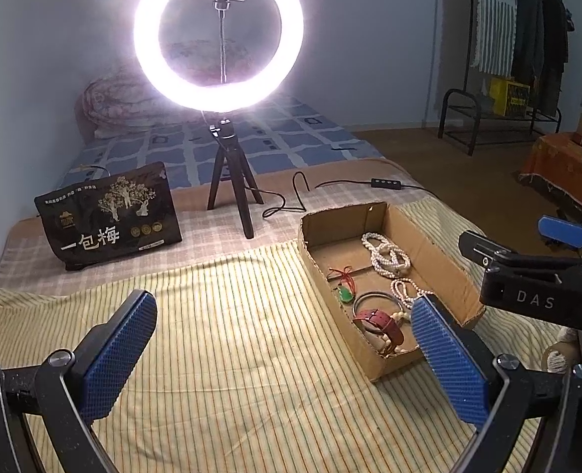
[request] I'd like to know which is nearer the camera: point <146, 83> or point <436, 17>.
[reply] point <146, 83>
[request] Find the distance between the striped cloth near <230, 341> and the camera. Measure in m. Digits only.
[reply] 0.363
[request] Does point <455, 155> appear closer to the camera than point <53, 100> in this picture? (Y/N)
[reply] N
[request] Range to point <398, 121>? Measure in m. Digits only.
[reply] 2.065
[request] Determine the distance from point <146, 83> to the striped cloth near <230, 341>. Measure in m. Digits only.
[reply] 1.059
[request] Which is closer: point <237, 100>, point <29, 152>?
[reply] point <237, 100>
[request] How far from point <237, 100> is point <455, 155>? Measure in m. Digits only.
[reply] 1.712
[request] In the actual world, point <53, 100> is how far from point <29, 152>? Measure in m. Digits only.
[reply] 0.271
